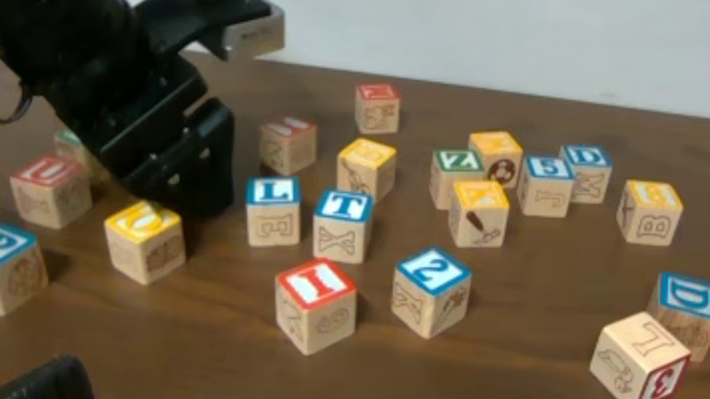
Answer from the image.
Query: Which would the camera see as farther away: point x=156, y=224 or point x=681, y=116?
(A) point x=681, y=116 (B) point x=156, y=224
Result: (A)
